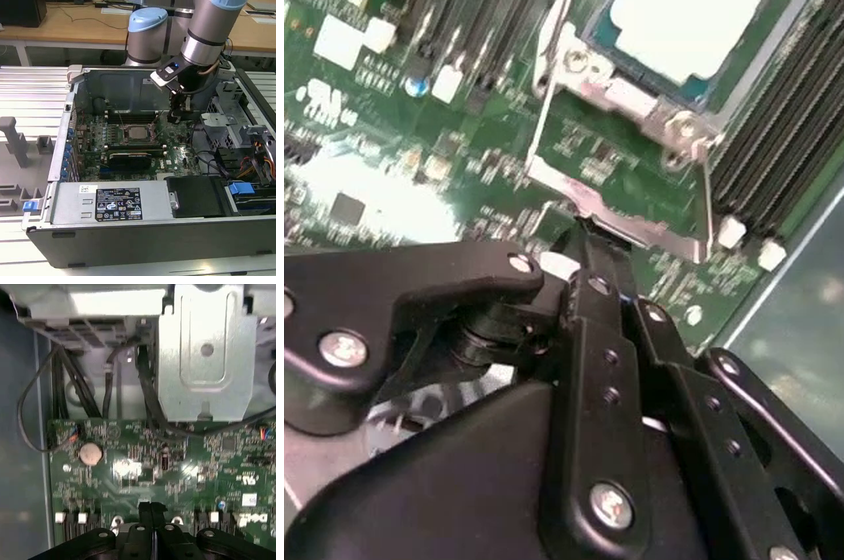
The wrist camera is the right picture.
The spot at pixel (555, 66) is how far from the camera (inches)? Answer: Roughly 7.0 inches.
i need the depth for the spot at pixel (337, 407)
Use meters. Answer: Roughly 0.065 meters.
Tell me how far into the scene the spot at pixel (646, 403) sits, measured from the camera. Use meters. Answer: Roughly 0.106 meters.
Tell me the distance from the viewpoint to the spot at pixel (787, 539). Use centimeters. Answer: Roughly 7.1 centimeters.
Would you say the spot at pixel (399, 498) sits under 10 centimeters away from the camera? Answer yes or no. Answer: Yes.
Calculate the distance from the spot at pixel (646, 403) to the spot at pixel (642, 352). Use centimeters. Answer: Roughly 1.3 centimeters.
